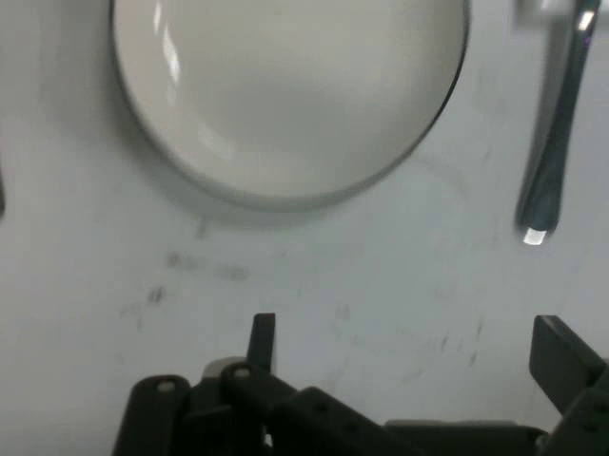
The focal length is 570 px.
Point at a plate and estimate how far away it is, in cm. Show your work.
Pixel: (285, 85)
Opposite edges: (131, 105), (443, 105)
Apparent size = 443 − 131 = 312 px
Physical size ≈ 16.3 cm
Depth = focal length × physical size ÷ apparent size = 570 × 16.3 ÷ 312 = 29.8 cm
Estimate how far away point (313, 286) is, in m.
0.323
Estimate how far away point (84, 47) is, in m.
0.315
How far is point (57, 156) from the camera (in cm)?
31.8
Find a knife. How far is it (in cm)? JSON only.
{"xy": [544, 190], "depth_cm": 32.1}
